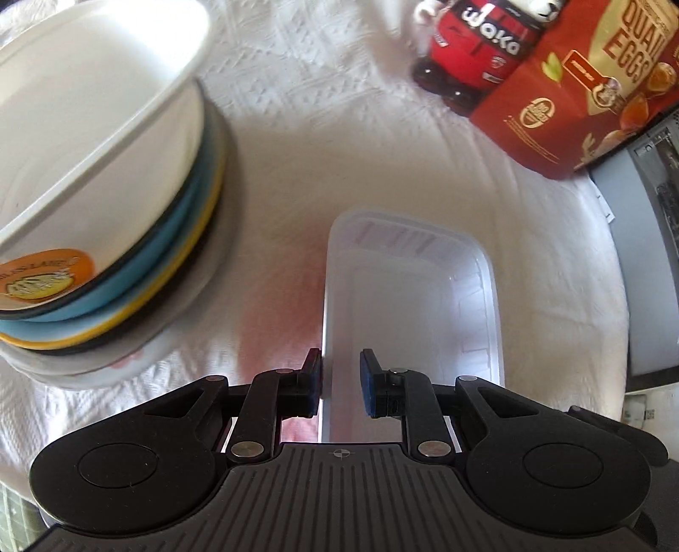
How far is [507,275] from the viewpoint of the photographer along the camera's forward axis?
0.264m

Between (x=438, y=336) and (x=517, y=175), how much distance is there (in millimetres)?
254

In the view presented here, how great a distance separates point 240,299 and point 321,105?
0.183 metres

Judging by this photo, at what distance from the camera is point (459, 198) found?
271 mm

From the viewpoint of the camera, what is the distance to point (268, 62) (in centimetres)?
24.4

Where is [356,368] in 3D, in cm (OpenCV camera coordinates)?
(0.9, 4.8, 17.2)

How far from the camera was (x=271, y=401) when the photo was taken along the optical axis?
0.265ft

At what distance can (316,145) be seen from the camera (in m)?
0.234

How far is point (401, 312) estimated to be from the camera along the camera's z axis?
0.647 feet

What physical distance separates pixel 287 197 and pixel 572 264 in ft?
1.117

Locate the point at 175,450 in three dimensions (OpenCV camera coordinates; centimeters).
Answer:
(-3.6, 3.7, 5.5)

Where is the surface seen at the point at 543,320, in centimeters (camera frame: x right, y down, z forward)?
(20.0, 4.0, 26.7)

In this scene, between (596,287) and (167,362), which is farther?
(596,287)

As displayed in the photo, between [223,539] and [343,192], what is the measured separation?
0.221m

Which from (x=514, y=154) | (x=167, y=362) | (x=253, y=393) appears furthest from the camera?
(x=514, y=154)

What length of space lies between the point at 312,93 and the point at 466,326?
0.232 metres

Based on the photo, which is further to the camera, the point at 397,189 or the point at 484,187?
the point at 484,187

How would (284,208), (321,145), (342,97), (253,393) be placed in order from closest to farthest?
1. (253,393)
2. (284,208)
3. (321,145)
4. (342,97)

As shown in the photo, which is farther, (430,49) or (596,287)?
(596,287)

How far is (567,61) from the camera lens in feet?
0.642

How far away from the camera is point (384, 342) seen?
0.612 feet

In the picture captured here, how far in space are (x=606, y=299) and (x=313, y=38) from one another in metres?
0.458

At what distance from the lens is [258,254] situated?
0.632ft
